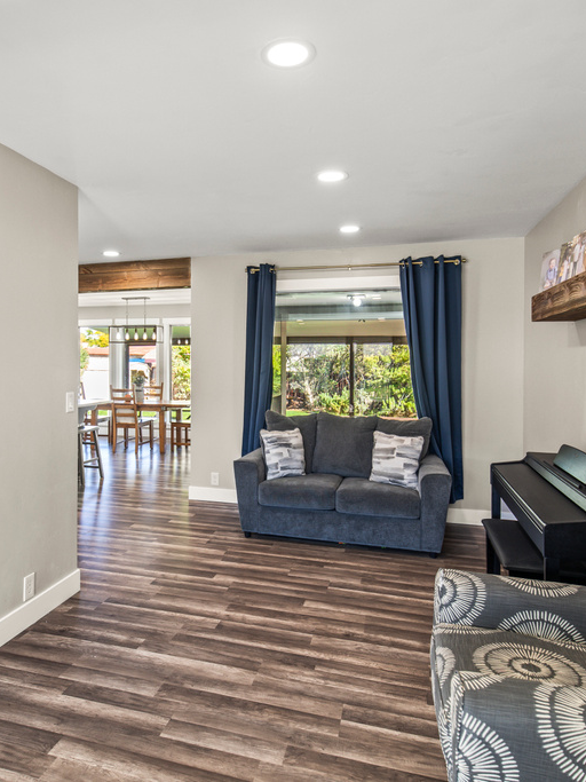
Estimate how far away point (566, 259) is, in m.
3.033
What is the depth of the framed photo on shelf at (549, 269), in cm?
333.8
